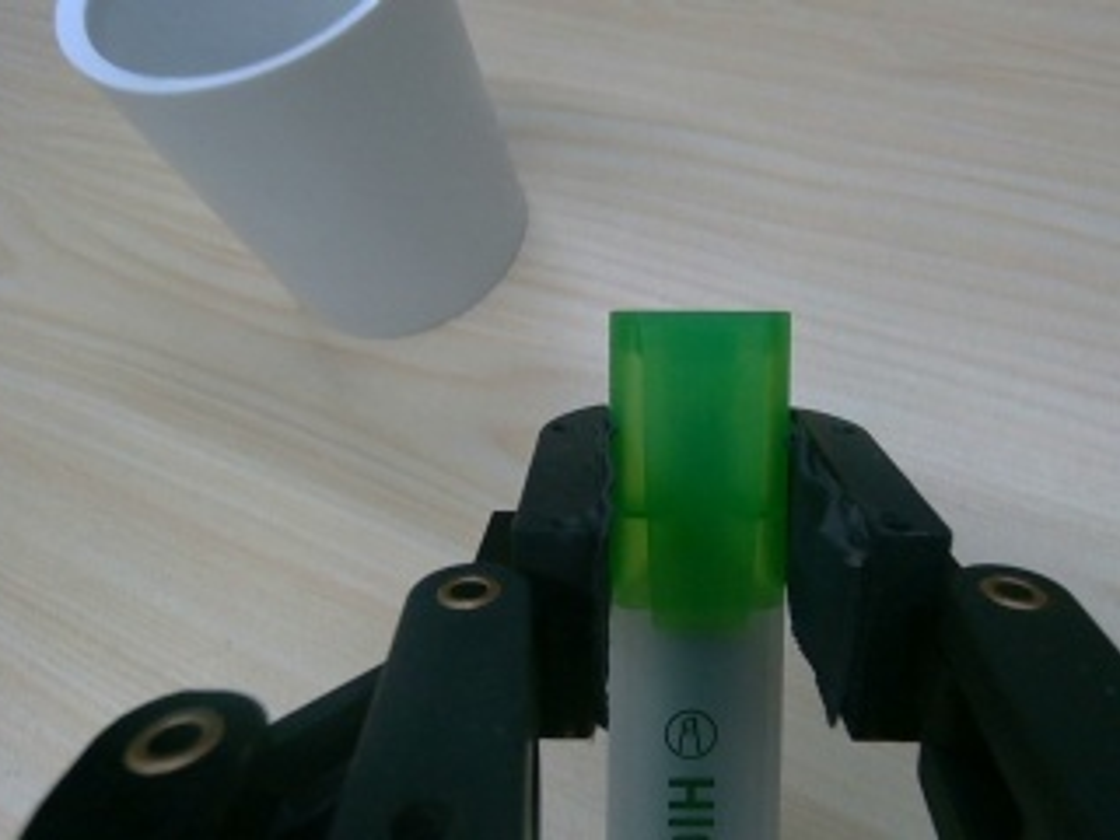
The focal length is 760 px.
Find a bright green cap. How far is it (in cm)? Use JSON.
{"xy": [698, 551], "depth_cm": 9.2}
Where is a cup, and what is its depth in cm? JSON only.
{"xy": [309, 106], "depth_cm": 16.1}
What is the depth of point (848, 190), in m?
0.239
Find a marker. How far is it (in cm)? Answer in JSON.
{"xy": [698, 407], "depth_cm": 9.2}
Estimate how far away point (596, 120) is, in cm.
26.8
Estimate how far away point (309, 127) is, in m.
0.165
